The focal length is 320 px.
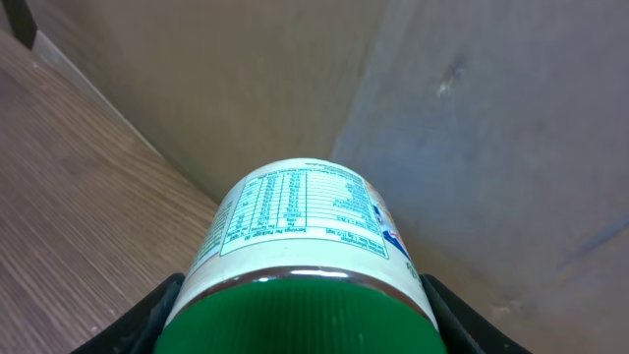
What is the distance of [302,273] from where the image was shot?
0.205ft

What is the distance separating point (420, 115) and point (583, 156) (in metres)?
0.073

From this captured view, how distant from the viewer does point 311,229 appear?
0.074 m

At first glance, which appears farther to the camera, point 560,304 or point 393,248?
point 560,304

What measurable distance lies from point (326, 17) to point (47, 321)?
11.48 inches

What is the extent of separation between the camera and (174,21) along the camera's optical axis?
0.268m

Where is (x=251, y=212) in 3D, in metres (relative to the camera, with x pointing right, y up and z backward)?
(-0.016, -0.010, -0.084)

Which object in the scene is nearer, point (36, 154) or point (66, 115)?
point (36, 154)

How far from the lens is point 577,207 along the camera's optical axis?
0.483 ft

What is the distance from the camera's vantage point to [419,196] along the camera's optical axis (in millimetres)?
198

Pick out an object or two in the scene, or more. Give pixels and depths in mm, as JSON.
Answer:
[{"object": "green lid", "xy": [301, 320], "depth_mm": 56}]

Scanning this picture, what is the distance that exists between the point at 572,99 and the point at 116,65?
42.7 centimetres

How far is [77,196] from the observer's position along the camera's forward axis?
31.7 cm

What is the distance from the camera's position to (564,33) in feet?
0.401

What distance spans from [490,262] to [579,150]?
0.265ft

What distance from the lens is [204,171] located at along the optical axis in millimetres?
353

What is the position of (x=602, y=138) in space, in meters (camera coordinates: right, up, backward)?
(0.120, 0.015, -0.130)

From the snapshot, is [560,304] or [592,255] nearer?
[592,255]
